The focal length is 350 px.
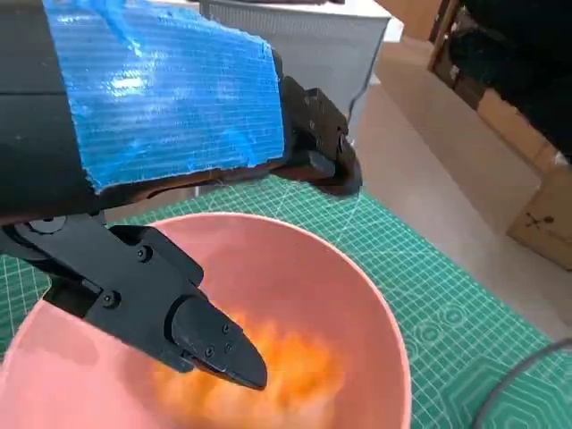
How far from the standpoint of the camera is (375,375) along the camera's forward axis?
0.197 metres

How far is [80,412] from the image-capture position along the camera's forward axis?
183 millimetres

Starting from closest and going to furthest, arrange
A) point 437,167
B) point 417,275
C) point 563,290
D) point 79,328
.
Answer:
point 79,328 < point 417,275 < point 563,290 < point 437,167

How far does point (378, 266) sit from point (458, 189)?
1.636 meters

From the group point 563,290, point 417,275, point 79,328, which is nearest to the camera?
point 79,328

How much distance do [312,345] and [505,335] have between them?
0.646 ft

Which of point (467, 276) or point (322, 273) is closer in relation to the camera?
point (322, 273)

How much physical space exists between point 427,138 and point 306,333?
2.182 meters

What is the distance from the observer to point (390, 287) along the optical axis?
34.8cm

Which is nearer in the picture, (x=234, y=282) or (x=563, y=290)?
(x=234, y=282)

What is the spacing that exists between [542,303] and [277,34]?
4.359ft

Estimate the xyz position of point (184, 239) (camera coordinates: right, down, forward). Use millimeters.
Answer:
(-72, 17, 251)

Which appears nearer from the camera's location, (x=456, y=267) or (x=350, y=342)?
(x=350, y=342)

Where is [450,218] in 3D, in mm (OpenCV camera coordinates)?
(762, 8, 1610)

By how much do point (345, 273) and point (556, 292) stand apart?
1.523 meters

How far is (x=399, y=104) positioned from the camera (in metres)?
2.520

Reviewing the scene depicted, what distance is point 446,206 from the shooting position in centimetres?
167.5

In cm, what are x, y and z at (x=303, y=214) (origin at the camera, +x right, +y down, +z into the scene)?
(2.2, -0.3, 42.0)

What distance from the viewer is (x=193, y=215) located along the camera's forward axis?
247 mm

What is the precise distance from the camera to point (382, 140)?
6.819 ft

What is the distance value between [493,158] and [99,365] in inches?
91.70

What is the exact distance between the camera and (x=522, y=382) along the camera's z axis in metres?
0.284

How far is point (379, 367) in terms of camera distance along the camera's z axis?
0.647 ft
